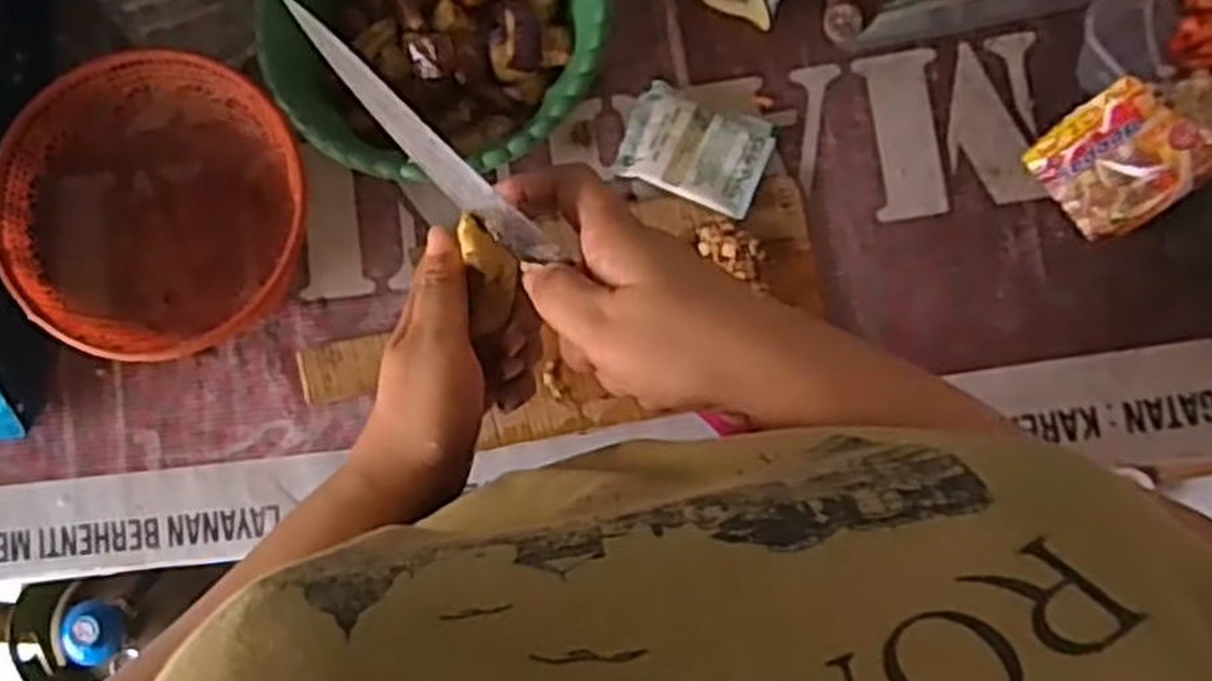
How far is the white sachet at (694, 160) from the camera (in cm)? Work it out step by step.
Opposite edges: (625, 121), (765, 174)
Real size ≈ 10.0 cm
Size in pixels = sqrt((765 - 625)^2 + (174 - 121)^2) = 150 px
Focal length ≈ 950 px
Distance = focal length * real size / size in pixels = 950 * 10.0 / 150 = 63.3 cm
